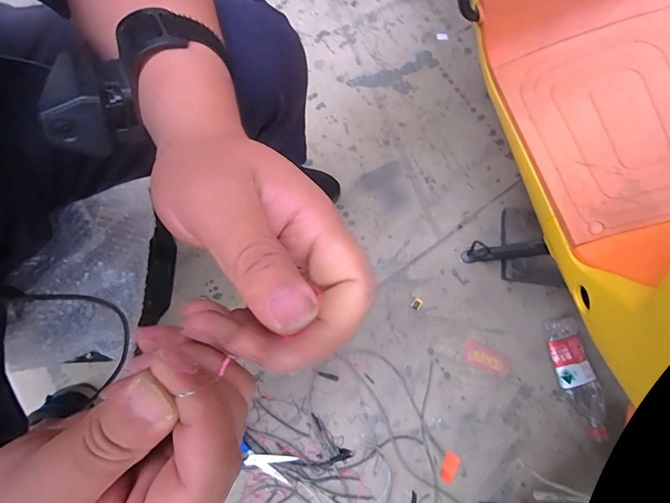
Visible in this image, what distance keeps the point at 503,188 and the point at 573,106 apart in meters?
0.252

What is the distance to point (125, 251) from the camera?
519 millimetres

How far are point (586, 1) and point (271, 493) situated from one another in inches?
37.40

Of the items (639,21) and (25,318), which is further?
(639,21)

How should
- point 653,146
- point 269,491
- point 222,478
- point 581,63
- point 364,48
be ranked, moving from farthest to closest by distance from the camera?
point 364,48, point 269,491, point 581,63, point 653,146, point 222,478

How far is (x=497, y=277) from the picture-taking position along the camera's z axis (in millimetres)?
762

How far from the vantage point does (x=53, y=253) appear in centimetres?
47.1

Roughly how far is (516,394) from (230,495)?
556 millimetres

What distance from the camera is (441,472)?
0.654m

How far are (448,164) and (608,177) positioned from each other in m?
0.337

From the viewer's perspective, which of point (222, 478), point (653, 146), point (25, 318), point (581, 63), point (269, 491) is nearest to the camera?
point (222, 478)

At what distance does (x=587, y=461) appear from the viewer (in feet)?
2.195

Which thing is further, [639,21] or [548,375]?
[548,375]

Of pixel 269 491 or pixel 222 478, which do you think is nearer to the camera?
pixel 222 478

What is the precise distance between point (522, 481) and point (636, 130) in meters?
0.619

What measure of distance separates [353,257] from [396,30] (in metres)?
0.969

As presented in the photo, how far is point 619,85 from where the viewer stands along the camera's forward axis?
56.2 centimetres

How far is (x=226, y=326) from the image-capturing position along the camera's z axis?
14.9 cm

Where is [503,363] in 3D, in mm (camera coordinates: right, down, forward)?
(331, 220, 715)

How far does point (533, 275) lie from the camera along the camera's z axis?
747 millimetres

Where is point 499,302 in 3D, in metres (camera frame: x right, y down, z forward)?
(0.338, 0.105, 0.748)

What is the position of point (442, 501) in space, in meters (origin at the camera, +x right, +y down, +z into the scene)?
(0.192, 0.443, 0.647)

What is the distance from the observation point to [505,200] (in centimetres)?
79.9
